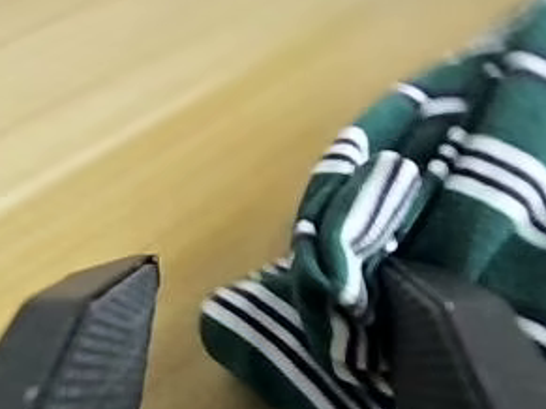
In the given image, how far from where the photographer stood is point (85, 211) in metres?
0.148

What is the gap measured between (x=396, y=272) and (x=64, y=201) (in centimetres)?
9.9

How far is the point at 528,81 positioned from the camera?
0.344 feet

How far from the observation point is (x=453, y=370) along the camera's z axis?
65mm

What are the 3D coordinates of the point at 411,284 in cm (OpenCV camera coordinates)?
(1.9, 1.1, 8.0)

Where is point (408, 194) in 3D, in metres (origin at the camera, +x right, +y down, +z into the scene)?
(0.022, -0.002, 0.094)

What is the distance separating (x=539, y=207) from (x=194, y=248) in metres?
0.078

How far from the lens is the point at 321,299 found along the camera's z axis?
3.43 inches

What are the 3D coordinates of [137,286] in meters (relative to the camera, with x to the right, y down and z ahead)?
(-0.020, 0.012, 0.085)

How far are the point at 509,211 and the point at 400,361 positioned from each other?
3.3 cm

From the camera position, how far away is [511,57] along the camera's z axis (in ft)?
0.357

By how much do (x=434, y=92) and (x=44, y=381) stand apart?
0.086m

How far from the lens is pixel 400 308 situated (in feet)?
0.267

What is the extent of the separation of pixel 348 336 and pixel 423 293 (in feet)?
0.053

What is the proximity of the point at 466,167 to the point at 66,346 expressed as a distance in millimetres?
70

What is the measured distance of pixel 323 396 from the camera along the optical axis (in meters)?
0.095

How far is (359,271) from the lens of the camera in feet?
0.285

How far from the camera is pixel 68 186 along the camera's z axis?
0.500 ft
